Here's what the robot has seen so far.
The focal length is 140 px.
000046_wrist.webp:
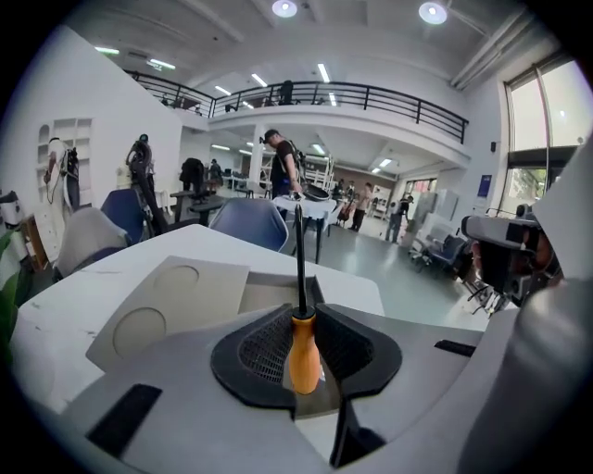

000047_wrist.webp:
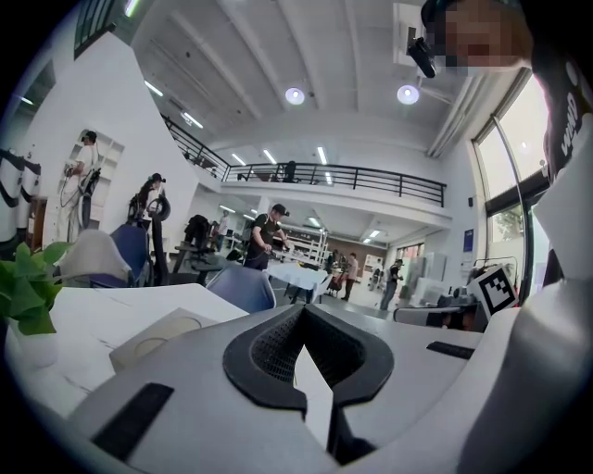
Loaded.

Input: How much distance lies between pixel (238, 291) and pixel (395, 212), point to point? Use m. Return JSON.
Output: {"value_m": 3.70}
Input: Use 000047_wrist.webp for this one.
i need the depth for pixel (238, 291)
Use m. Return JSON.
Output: {"value_m": 0.83}
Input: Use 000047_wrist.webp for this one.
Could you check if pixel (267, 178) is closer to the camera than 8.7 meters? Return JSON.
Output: {"value": true}
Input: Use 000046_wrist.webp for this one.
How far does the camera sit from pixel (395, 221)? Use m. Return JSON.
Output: {"value_m": 3.83}
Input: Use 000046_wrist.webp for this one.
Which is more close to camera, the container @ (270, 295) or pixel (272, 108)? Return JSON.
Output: {"value": "container @ (270, 295)"}
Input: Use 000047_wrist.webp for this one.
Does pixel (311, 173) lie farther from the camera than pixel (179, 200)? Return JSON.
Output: {"value": true}
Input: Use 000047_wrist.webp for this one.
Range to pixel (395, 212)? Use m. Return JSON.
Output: {"value_m": 3.09}
